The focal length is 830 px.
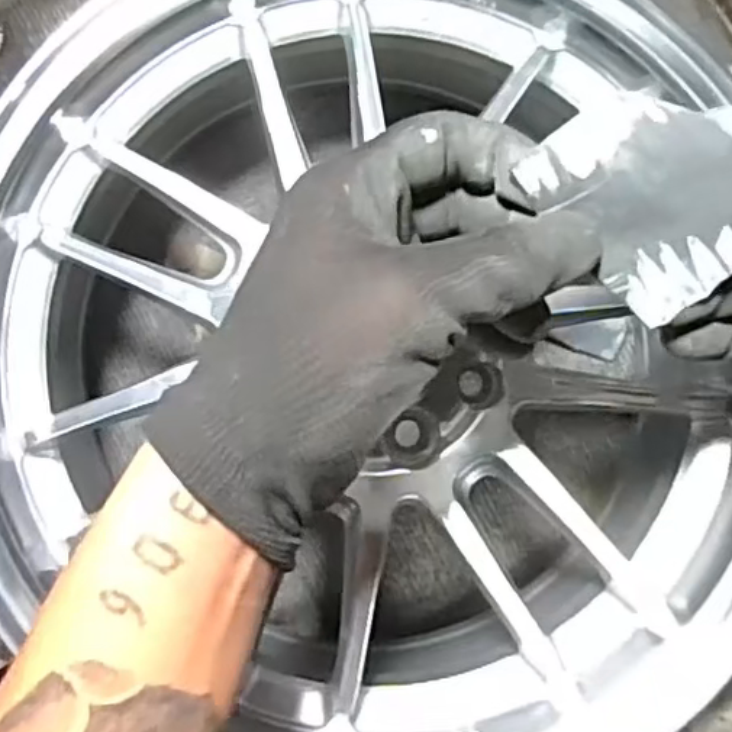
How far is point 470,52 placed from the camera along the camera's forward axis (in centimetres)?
42.3

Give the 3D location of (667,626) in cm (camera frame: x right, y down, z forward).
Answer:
(13.7, 11.7, 40.6)

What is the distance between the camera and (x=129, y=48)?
1.318 feet

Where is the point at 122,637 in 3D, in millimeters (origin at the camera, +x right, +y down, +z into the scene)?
(-65, 70, 225)

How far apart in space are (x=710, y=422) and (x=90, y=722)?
0.313 metres

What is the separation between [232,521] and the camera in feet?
0.746

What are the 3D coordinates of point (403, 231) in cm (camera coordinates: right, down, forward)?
(1.2, -4.3, 26.1)

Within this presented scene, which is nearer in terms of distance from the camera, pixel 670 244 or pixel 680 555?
pixel 670 244

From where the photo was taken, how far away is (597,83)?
414 mm

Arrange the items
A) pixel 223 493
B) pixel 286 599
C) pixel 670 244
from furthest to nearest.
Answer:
pixel 286 599, pixel 670 244, pixel 223 493

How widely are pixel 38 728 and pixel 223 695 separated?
0.166ft

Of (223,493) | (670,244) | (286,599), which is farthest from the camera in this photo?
(286,599)

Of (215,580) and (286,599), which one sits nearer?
(215,580)

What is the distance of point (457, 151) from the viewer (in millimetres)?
254

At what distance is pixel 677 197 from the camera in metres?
0.243

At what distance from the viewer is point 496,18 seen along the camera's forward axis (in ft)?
1.368

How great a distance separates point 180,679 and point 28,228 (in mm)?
254

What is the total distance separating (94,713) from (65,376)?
338 mm

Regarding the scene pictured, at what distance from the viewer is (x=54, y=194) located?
402mm

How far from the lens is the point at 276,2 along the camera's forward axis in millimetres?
410

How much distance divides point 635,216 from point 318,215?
94 mm

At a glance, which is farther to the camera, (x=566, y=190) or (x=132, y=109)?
(x=132, y=109)

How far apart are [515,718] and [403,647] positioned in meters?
0.143
